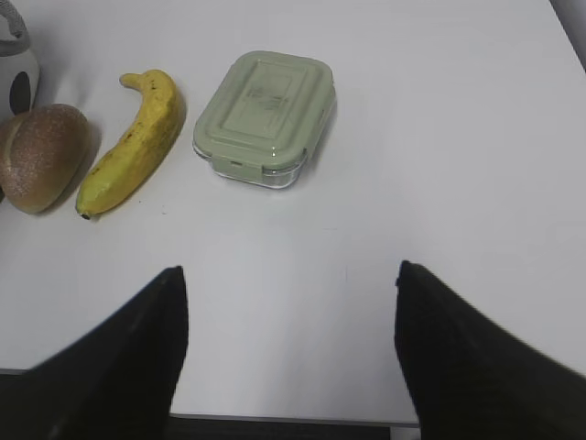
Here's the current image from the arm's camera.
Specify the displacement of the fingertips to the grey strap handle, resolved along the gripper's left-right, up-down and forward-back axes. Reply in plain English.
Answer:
Looks like 24.9 centimeters to the left, 3.1 centimeters up and 34.3 centimeters forward.
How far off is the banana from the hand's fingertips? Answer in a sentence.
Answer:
It measures 34.2 centimeters.
